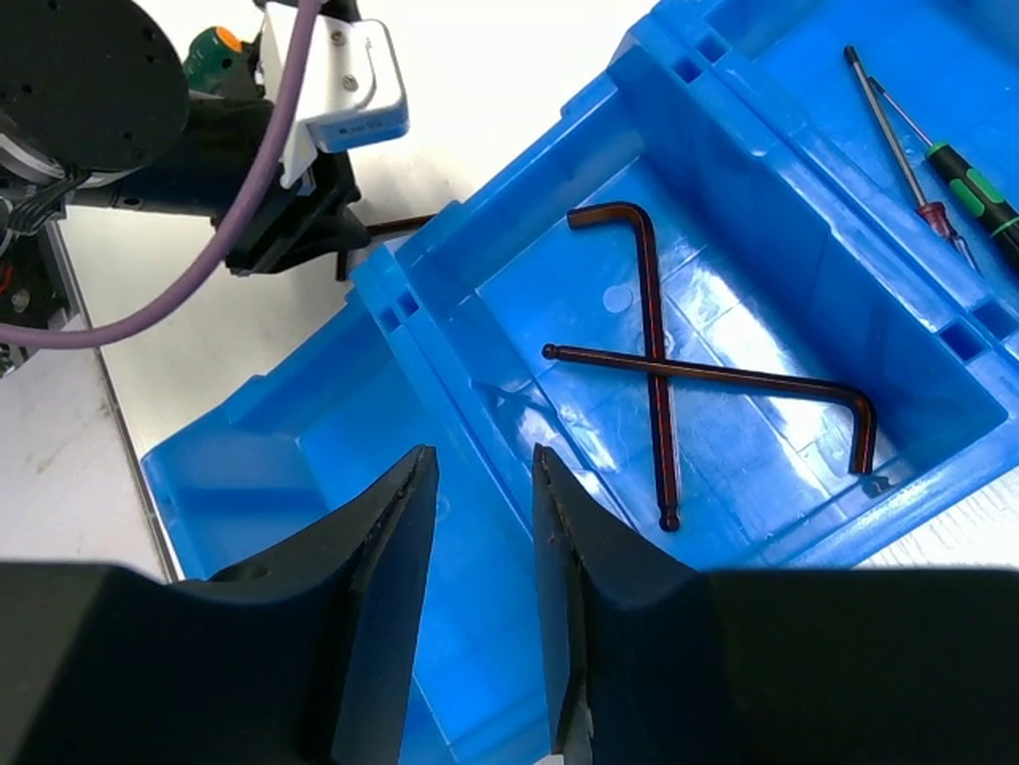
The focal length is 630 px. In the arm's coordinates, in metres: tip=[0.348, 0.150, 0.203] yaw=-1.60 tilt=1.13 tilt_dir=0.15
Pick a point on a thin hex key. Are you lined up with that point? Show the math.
Thin hex key: at (787, 386)
Spot straight below the gripper: (626, 495)
Offset right in the picture ~ 0.080 m
Offset up in the picture ~ 0.049 m
Picture right, in the arm's axes = (cos(yaw), sin(yaw)) = (cos(-1.60), sin(-1.60)) = (-0.029, -1.000)
Picture up, in the arm's axes = (-sin(yaw), cos(yaw)) = (1.000, -0.029)
Move = offset right * picture right + offset up * picture up = 0.080 * (-0.029, -1.000) + 0.049 * (1.000, -0.029) = (0.047, -0.081) m
Goal = tip + move = (0.348, 0.150) + (0.047, -0.081) = (0.395, 0.069) m
Distance to move = sqrt(0.047**2 + (-0.081)**2) = 0.094 m
Lined up (within 0.02 m)? 0.094 >= 0.02, so no
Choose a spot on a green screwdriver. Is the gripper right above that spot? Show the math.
Green screwdriver: at (978, 195)
Spot straight below the gripper: (626, 495)
Offset right in the picture ~ 0.164 m
Offset up in the picture ~ 0.128 m
Picture right, in the arm's axes = (cos(yaw), sin(yaw)) = (cos(-1.60), sin(-1.60)) = (-0.029, -1.000)
Picture up, in the arm's axes = (-sin(yaw), cos(yaw)) = (1.000, -0.029)
Move = offset right * picture right + offset up * picture up = 0.164 * (-0.029, -1.000) + 0.128 * (1.000, -0.029) = (0.123, -0.168) m
Goal = tip + move = (0.348, 0.150) + (0.123, -0.168) = (0.471, -0.018) m
Distance to move = sqrt(0.123**2 + (-0.168)**2) = 0.208 m
Lined up (within 0.02 m)? 0.208 >= 0.02, so no
